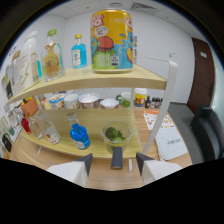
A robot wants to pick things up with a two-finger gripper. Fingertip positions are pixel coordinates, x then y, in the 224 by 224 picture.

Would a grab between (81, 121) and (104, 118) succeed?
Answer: No

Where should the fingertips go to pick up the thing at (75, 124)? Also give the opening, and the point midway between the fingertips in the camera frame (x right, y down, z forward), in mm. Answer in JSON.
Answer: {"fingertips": [[65, 129], [84, 124]], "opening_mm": 42, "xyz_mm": [-75, 29, 165]}

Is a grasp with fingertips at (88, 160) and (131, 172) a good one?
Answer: No

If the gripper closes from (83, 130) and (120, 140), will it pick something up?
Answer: No

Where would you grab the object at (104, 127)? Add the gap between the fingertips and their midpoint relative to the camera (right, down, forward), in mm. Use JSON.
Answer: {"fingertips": [[99, 138], [133, 146]], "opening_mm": 73, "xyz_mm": [8, 62, 171]}

